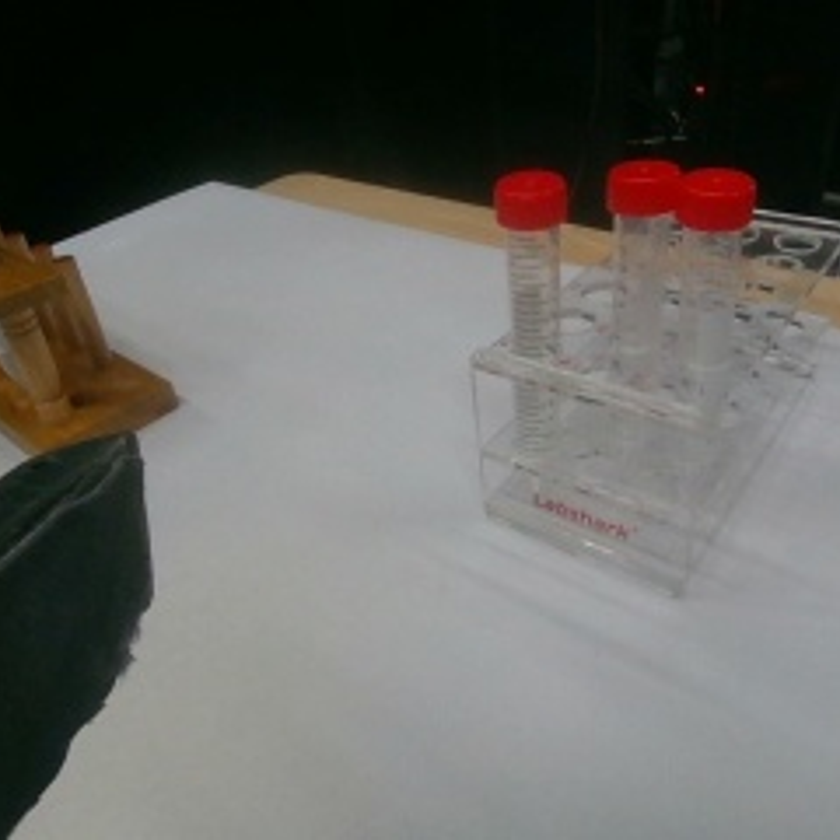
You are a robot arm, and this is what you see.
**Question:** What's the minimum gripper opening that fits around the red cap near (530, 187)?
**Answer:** 2.0 cm.

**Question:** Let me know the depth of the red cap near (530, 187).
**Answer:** 21.9 cm.

